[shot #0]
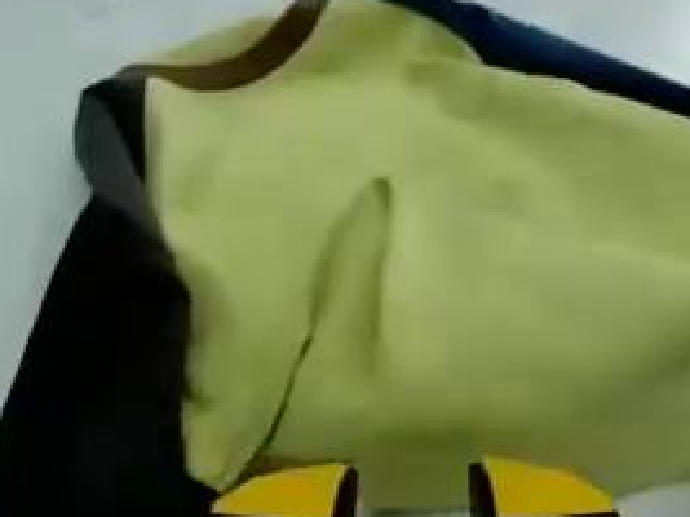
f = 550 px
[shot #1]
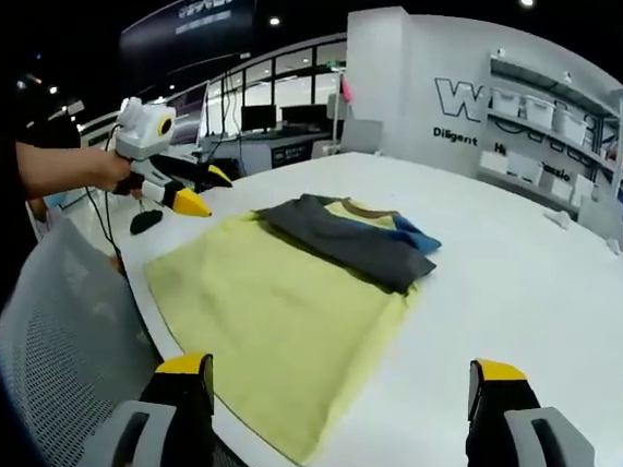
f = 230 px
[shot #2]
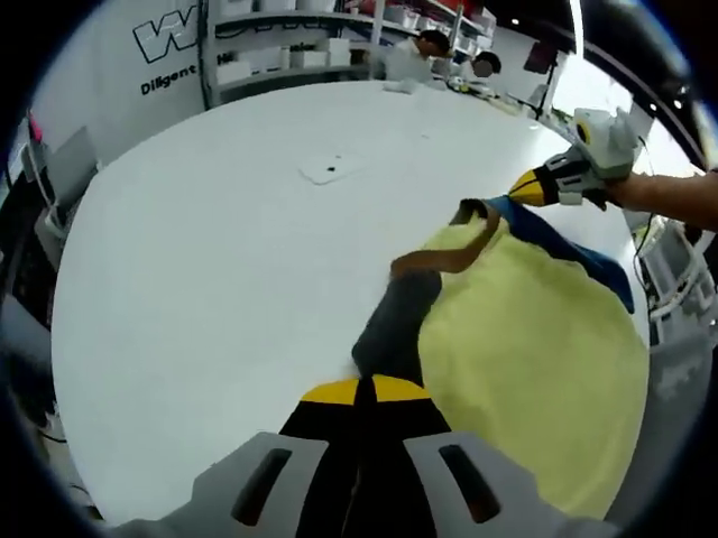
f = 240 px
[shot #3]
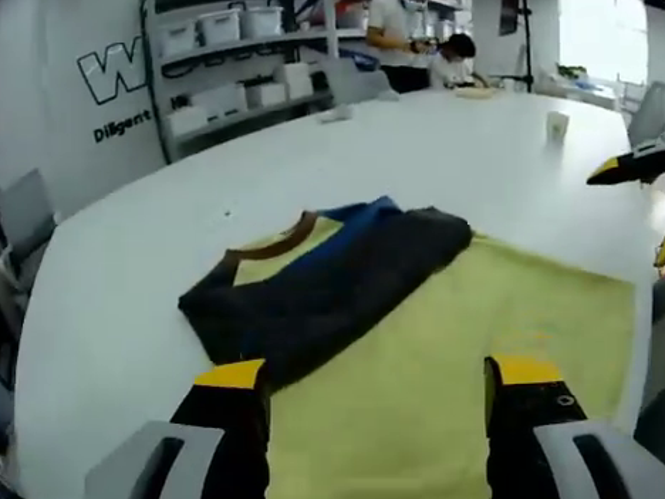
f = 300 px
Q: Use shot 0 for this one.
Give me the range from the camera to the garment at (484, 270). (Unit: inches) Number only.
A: 6.5
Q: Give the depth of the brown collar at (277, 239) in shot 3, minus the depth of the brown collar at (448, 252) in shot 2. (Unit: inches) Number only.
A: 7.5
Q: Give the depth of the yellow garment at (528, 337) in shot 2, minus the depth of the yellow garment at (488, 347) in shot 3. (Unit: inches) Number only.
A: -2.0
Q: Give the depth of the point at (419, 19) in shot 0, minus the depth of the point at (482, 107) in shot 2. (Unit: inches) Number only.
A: -21.4
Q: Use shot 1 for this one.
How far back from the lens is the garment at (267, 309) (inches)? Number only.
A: 9.6
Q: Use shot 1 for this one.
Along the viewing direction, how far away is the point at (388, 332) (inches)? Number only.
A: 8.2
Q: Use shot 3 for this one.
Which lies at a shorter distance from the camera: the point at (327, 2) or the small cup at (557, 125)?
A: small cup at (557, 125)
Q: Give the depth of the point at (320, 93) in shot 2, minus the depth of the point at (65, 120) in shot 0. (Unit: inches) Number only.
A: 12.4
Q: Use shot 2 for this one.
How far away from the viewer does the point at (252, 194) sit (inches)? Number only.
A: 9.5
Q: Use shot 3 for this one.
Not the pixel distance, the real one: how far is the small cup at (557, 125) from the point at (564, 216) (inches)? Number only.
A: 17.0
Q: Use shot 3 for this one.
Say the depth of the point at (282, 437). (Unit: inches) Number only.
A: 7.2
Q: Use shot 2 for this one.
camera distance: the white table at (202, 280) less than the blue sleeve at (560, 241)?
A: yes
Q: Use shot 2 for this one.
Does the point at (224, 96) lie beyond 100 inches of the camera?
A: no
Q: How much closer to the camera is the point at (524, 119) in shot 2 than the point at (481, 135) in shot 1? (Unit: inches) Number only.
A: 34.5
